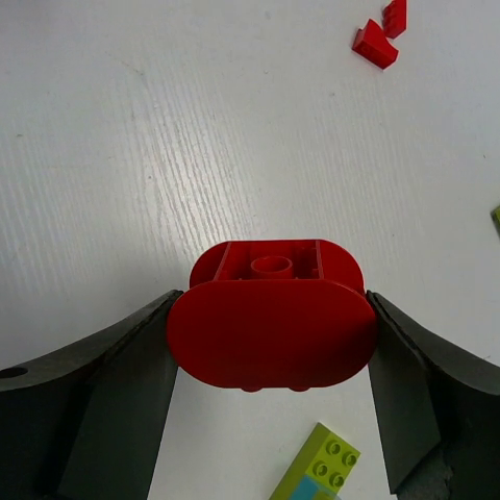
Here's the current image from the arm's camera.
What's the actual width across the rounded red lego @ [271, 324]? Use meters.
Looks like 0.060 meters.
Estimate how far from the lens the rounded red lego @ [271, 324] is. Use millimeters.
Depth: 118 millimeters.
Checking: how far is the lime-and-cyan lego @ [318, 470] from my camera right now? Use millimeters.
It's roughly 273 millimeters from the lens.
